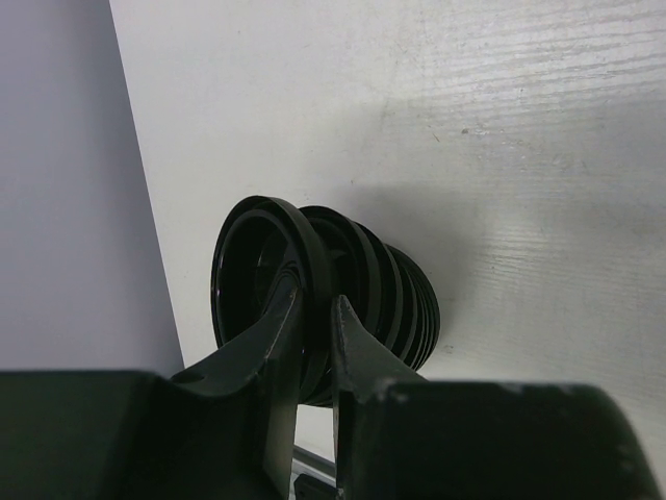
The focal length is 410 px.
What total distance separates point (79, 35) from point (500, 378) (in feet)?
1.418

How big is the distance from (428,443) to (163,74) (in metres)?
0.367

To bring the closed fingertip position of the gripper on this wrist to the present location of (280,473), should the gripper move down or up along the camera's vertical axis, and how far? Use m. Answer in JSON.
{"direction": "down", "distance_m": 0.033}

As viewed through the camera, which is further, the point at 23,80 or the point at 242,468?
the point at 23,80

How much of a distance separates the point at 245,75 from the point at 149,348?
0.317 m

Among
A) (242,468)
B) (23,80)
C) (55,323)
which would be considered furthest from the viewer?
(55,323)

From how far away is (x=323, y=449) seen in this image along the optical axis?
357mm

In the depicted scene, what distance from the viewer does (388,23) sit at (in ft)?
0.721

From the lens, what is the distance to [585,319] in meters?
0.208

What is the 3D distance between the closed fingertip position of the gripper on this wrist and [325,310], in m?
0.005

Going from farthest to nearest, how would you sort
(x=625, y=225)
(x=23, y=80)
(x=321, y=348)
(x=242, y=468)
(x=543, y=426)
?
(x=23, y=80)
(x=625, y=225)
(x=321, y=348)
(x=242, y=468)
(x=543, y=426)

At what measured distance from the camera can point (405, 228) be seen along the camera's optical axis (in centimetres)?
25.0

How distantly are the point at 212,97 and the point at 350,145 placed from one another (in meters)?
0.124

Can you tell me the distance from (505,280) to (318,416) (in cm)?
20.3

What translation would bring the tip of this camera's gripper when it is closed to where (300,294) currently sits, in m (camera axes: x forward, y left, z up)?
(-0.007, 0.006, 0.003)

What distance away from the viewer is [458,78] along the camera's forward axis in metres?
0.209

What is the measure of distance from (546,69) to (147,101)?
30.9 centimetres

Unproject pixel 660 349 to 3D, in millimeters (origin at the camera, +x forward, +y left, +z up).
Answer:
(194, -158, -45)

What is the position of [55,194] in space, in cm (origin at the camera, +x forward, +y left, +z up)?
(35.7, 24.3, 5.3)

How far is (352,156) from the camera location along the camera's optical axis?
25.6cm

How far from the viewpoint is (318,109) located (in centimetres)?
25.9

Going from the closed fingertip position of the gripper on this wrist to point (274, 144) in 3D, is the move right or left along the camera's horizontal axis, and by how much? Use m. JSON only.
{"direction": "left", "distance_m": 0.035}

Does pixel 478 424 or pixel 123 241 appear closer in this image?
pixel 478 424

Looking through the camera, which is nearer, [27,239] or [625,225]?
[625,225]

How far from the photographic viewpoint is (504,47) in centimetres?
19.3

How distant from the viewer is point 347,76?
24.2cm

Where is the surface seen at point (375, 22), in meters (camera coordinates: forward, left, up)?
(0.224, -0.024, 0.128)
